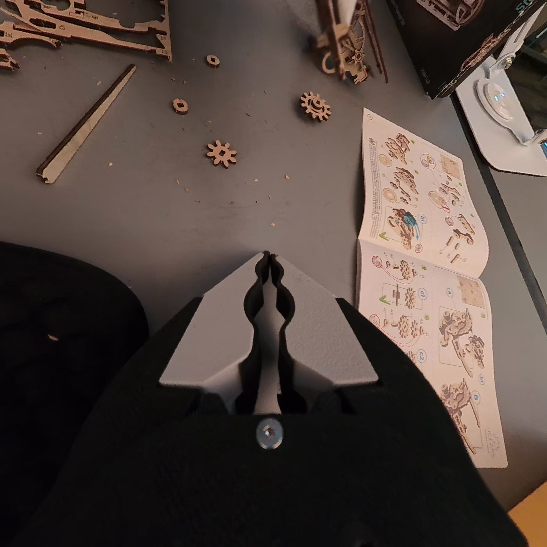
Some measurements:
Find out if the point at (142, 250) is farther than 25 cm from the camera no
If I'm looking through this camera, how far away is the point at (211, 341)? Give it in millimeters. 76 mm
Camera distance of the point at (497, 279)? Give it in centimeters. 23.7 cm
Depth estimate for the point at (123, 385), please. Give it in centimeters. 6.4 cm
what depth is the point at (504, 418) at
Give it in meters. 0.190 m
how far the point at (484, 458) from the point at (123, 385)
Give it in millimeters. 251 mm
